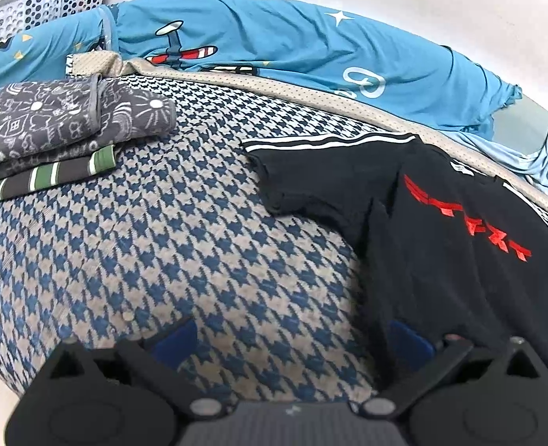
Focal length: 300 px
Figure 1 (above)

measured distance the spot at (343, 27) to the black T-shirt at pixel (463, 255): 42.2 cm
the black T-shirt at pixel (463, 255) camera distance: 25.7 cm
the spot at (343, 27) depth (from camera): 42.3 cm
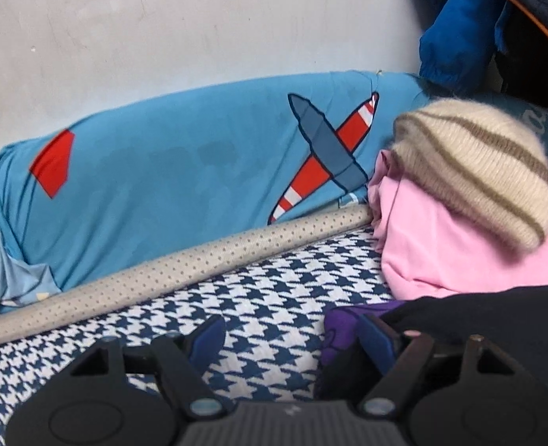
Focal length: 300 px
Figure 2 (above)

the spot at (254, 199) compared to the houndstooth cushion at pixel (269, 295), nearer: the houndstooth cushion at pixel (269, 295)
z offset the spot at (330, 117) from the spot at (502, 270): 12.9 cm
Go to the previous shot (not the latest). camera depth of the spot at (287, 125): 40.6 cm
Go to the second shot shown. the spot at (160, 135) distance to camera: 27.6 cm
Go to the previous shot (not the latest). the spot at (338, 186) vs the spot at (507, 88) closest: the spot at (338, 186)
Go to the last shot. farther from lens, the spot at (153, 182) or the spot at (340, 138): the spot at (340, 138)
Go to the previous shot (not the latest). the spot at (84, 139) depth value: 27.1 cm
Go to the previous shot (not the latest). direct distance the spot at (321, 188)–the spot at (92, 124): 25.5 cm
